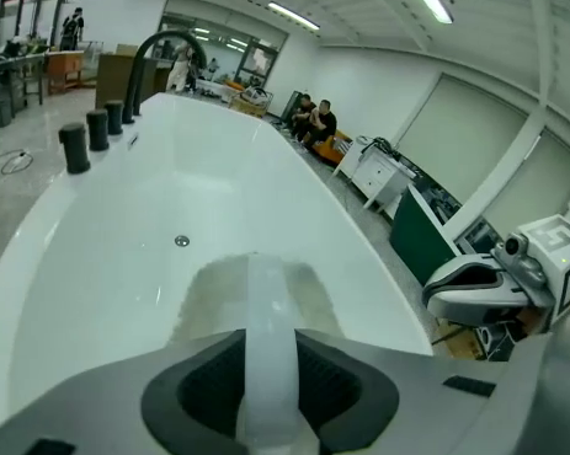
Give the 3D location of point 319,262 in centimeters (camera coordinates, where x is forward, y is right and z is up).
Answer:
(60.2, 11.4, -11.4)

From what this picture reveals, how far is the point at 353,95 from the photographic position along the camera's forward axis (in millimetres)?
3398

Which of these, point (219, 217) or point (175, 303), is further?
point (219, 217)

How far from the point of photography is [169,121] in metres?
0.830

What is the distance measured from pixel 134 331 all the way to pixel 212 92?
551.0 centimetres

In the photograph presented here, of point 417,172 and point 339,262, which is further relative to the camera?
point 417,172

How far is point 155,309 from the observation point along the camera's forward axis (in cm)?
47.4

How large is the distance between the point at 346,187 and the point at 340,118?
1.857m

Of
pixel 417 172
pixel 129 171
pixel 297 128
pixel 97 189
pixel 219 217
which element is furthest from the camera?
pixel 297 128

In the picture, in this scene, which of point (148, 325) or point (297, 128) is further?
point (297, 128)

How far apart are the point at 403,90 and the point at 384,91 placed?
14.34 inches

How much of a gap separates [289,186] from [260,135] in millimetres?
519

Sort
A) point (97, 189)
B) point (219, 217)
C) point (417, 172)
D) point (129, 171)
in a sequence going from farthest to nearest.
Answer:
point (417, 172), point (219, 217), point (129, 171), point (97, 189)

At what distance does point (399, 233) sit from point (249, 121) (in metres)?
2.015

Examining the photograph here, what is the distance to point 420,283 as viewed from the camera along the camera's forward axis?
1.930 metres

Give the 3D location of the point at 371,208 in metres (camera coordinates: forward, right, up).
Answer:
(2.813, 1.335, 0.304)

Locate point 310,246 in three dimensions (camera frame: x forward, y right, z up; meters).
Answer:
(0.642, 0.090, -0.065)

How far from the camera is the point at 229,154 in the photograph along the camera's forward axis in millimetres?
1119

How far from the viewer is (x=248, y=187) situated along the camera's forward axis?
1.091 metres

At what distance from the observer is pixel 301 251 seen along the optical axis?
26.54 inches

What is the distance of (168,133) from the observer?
0.841 m

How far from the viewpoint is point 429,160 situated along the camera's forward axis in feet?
8.023

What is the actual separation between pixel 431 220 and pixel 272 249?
1.926m
